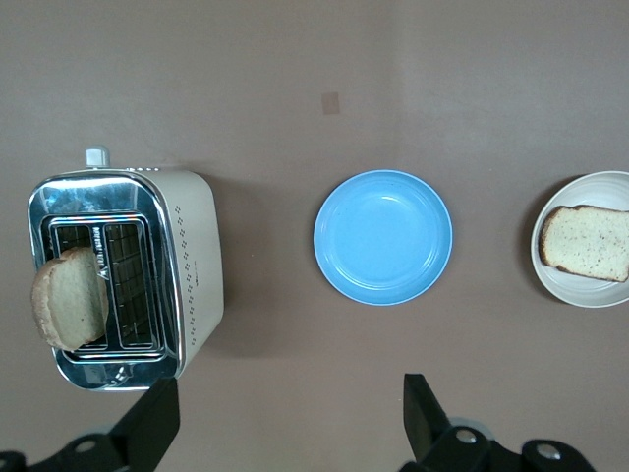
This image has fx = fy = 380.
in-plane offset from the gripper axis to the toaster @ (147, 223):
16.5 cm left; 5.9 cm up
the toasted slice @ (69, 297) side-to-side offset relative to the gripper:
24.5 cm left
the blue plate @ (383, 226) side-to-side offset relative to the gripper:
10.6 cm right
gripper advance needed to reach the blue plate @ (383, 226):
40.0 cm
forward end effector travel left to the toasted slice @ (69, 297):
22.1 cm
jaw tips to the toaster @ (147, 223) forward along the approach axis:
23.2 cm
